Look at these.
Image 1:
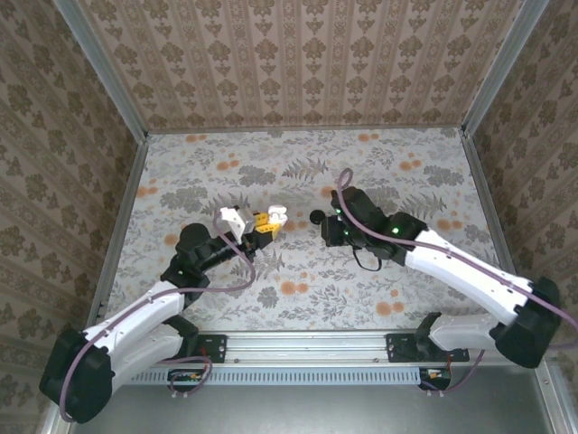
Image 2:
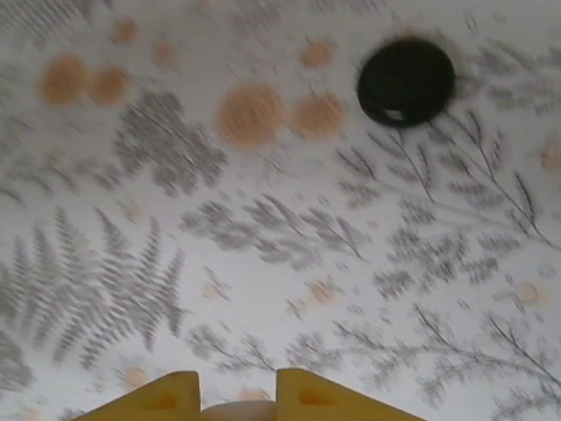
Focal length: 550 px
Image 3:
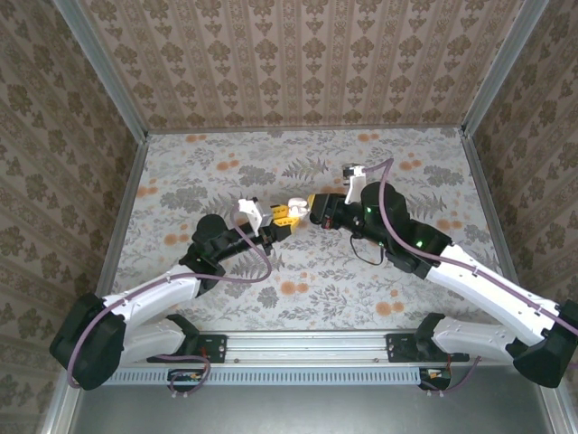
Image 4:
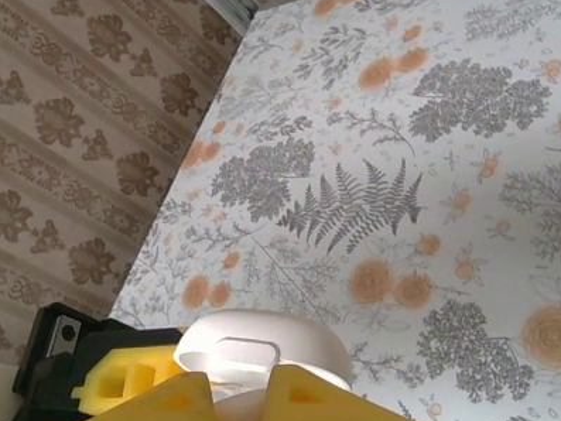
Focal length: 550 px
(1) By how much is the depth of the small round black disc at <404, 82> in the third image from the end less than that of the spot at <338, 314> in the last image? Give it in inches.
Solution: 7.6
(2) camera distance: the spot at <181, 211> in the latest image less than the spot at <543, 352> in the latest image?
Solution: no
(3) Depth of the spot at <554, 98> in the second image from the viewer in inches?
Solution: 11.0
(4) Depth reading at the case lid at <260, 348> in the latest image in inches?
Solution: 5.1
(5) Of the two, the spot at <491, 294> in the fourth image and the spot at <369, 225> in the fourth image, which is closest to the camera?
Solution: spot at <491, 294> in the fourth image
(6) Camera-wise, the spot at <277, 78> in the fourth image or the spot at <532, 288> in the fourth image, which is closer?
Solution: spot at <532, 288> in the fourth image
